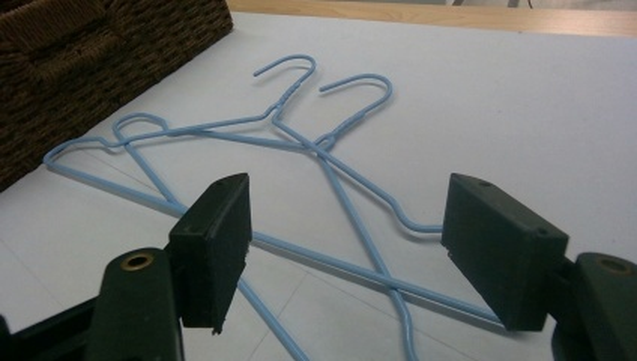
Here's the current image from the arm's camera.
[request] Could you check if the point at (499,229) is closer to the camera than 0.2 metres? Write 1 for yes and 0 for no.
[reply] 1
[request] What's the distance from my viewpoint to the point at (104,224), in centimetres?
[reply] Around 24.1 centimetres.
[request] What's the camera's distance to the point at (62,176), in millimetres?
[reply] Estimated at 291 millimetres.
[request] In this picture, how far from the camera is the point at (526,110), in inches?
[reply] 9.3 inches or so.
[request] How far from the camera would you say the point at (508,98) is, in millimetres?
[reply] 248 millimetres, roughly.
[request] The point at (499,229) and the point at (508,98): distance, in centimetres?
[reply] Best guess: 21.3 centimetres.
